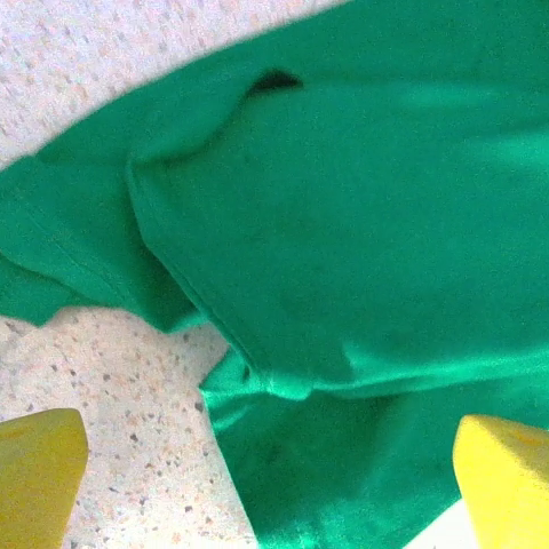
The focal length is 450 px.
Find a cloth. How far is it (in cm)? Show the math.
Pixel: (379, 188)
Opposite edges: (203, 58), (449, 503)
Size in pixels = sqrt((449 - 203)**2 + (503 - 58)**2) = 508 px
Real size ~ 21.3 cm
Distance from the camera = focal length * real size / size in pixels = 450 * 21.3 / 508 = 18.9 cm
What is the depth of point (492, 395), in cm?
18.9
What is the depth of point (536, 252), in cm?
17.7
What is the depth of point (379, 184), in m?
0.176
